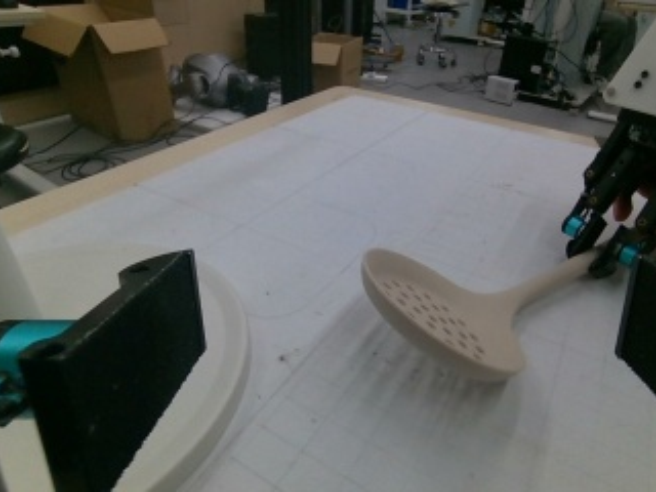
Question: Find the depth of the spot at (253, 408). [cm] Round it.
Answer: 23 centimeters

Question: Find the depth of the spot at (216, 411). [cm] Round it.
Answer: 21 centimeters

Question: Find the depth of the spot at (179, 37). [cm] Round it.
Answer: 264 centimeters

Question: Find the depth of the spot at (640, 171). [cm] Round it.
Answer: 31 centimeters

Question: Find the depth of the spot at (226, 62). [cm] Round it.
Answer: 249 centimeters

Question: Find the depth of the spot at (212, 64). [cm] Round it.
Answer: 245 centimeters

